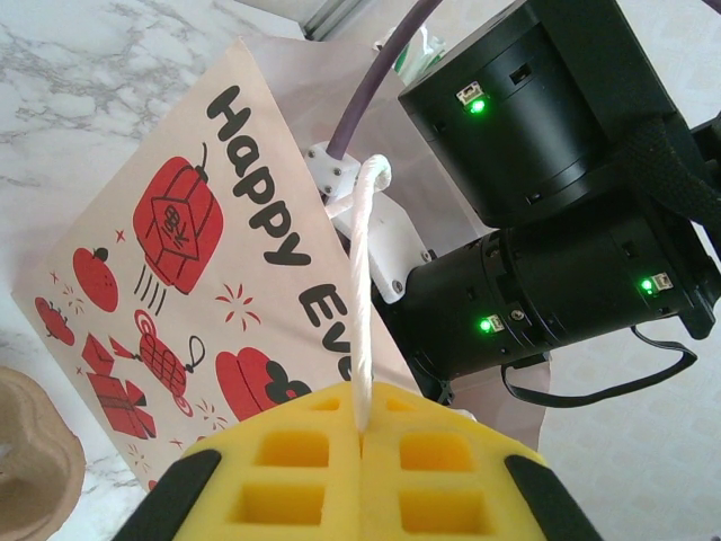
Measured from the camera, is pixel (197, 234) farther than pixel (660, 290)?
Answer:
yes
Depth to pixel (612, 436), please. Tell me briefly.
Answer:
62.6 cm.
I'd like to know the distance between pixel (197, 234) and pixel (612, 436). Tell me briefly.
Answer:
About 66.7 cm, straight-line.
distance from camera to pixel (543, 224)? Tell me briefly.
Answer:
Close to 16.3 cm.
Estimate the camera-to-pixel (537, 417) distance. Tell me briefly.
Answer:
It's 23.1 cm away.
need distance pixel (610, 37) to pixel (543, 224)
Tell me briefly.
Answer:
6.4 cm
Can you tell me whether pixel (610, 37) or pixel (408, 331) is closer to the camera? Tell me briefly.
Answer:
Pixel (610, 37), it seems.
